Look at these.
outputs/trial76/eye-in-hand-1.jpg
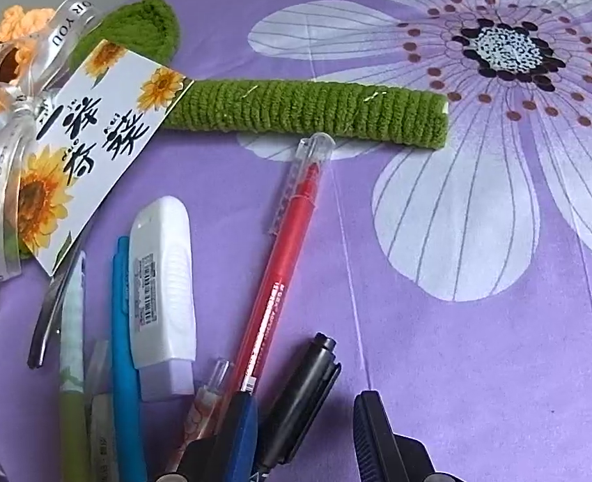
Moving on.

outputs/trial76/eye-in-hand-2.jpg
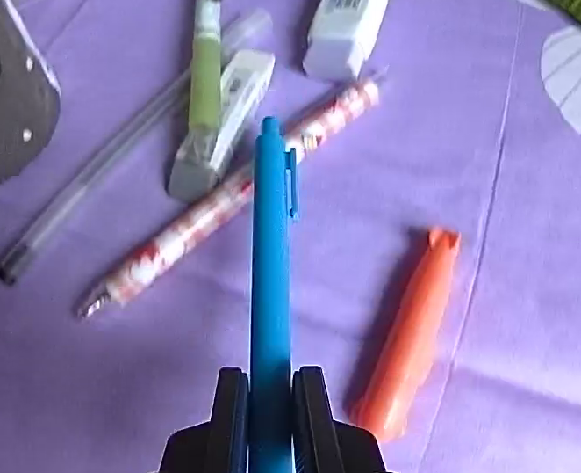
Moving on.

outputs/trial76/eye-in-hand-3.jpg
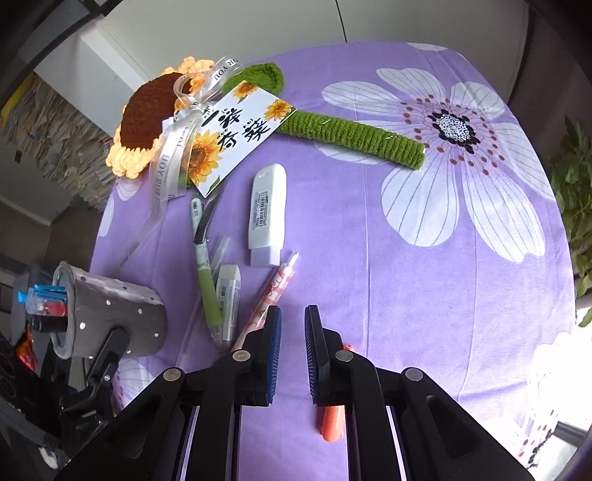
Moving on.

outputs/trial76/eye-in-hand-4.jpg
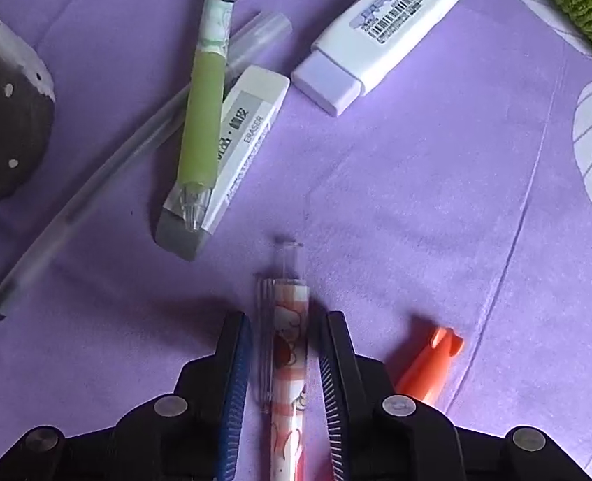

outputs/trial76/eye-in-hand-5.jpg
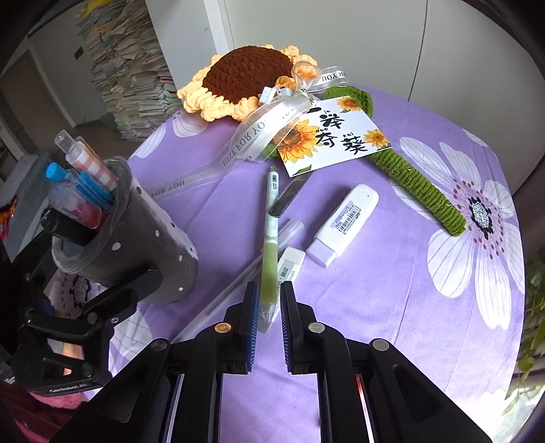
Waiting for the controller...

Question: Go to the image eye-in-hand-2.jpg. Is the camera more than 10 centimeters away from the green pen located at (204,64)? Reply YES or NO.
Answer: YES.

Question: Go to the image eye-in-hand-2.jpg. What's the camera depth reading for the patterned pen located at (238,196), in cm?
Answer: 17.7

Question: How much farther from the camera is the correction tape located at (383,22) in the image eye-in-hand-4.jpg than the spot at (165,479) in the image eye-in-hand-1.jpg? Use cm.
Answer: 5.3

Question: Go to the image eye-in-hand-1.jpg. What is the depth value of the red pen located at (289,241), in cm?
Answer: 15.6

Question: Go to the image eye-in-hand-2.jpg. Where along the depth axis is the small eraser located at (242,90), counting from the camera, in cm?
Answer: 19.1

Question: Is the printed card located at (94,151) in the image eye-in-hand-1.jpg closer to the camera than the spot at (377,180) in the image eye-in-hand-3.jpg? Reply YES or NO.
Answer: NO.

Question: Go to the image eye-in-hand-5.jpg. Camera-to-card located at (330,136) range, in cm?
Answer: 18.3

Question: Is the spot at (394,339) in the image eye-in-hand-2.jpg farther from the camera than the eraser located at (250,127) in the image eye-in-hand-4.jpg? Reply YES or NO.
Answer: YES.

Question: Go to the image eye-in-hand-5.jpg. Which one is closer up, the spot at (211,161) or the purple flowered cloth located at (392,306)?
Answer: purple flowered cloth located at (392,306)

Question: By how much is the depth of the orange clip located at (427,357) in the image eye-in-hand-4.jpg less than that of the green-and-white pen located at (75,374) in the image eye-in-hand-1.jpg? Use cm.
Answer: 2.7

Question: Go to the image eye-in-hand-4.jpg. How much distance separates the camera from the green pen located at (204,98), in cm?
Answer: 12.0

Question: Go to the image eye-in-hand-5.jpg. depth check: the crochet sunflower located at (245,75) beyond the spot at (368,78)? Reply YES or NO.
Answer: NO.

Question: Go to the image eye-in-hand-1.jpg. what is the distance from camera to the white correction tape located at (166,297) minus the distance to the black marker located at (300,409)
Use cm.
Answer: 2.2

